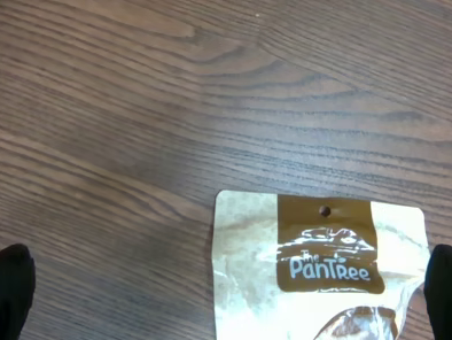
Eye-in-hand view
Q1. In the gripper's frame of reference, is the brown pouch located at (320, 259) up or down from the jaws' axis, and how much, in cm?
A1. Down 11.0 centimeters

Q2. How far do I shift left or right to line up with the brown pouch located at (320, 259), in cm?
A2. Right 6.5 centimeters

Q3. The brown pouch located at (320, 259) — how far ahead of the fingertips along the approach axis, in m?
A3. 0.114 meters

